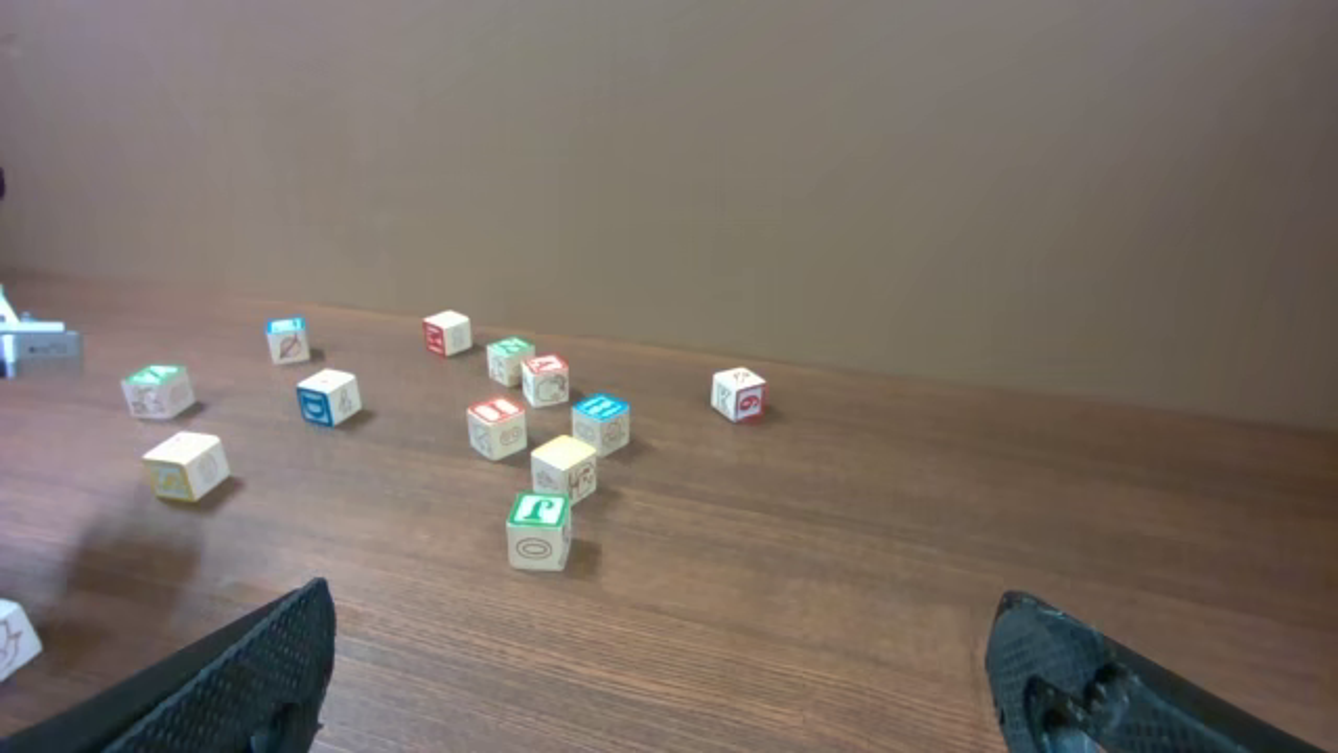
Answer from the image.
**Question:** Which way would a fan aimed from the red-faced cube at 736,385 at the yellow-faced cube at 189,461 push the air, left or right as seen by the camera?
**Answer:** left

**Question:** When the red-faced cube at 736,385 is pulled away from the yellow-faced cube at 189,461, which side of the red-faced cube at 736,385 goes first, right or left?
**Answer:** right

